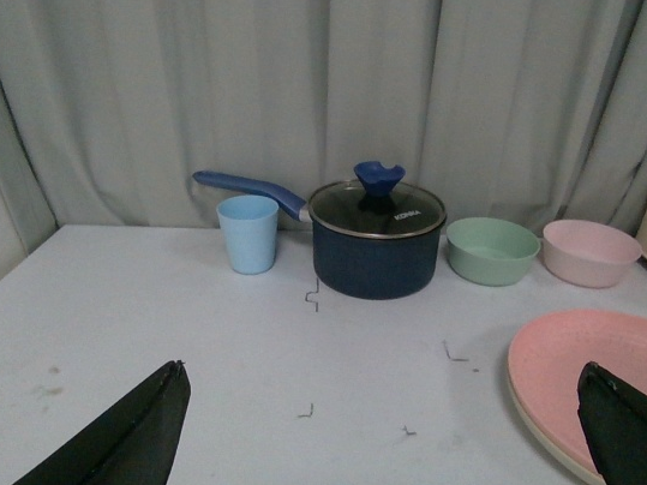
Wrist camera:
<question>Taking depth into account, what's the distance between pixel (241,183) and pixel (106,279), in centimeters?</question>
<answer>21.2 centimeters</answer>
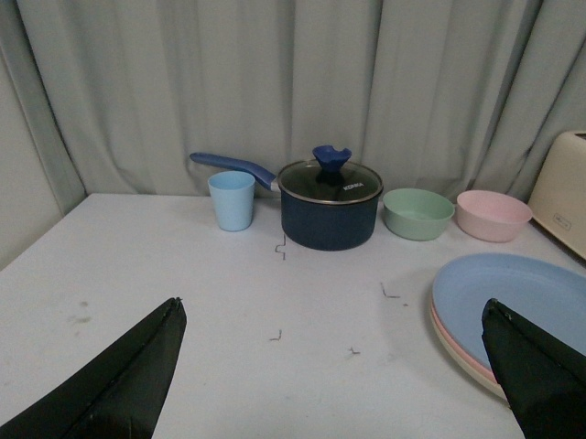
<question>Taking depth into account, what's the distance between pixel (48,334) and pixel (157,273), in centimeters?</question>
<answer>14.9 centimeters</answer>
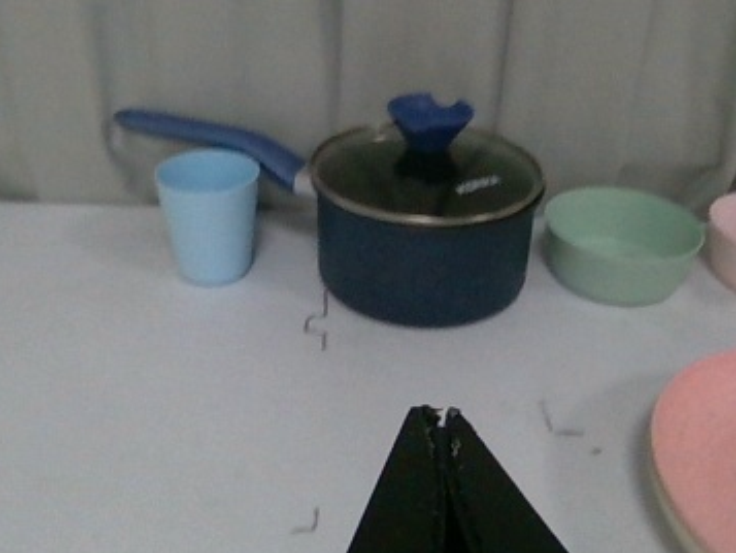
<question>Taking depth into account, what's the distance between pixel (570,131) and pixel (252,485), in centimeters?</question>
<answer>38.5 centimeters</answer>
